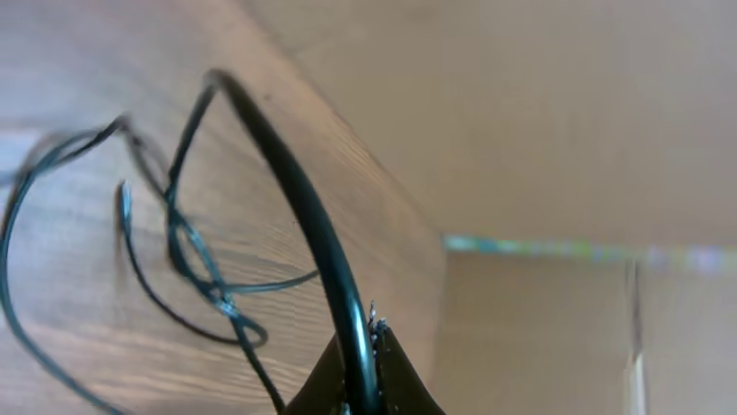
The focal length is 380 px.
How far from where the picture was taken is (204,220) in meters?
0.393

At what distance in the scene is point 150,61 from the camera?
0.343 metres

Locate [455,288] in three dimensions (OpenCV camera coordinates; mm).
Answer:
(232, 217, 1011)

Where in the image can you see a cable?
[302, 202]

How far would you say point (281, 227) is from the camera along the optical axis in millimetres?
492

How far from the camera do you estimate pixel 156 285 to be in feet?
1.140

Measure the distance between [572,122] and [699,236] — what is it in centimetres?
44.4

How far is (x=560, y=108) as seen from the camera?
1.635ft

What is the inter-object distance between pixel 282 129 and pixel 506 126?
324mm

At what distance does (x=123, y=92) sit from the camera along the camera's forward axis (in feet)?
1.062

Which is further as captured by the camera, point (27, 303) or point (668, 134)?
point (668, 134)

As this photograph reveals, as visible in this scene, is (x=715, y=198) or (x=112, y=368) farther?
(x=715, y=198)

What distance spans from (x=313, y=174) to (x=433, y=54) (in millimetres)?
231

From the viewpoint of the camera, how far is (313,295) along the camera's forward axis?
1.802 feet

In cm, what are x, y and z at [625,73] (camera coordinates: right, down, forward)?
(29.3, -15.4, 42.3)

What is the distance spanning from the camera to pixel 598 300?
841mm

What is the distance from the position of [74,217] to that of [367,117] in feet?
1.362

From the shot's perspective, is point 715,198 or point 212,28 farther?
point 715,198
